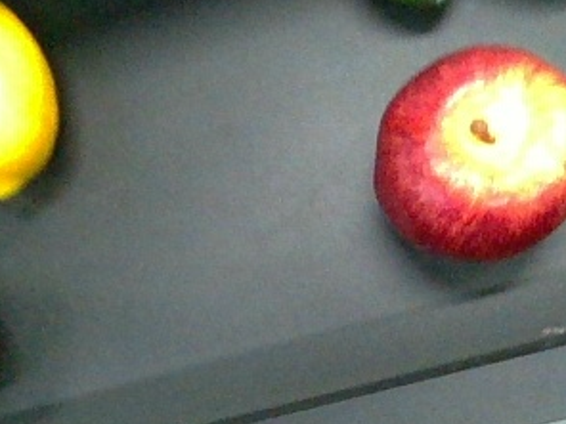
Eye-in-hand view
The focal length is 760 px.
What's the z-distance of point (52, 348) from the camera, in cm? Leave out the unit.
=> 36.6
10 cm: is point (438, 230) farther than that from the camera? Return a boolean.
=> True
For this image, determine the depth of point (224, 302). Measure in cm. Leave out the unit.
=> 35.8
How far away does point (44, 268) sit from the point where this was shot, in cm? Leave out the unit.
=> 37.5
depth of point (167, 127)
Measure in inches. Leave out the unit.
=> 15.0
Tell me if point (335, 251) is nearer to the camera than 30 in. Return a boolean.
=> True
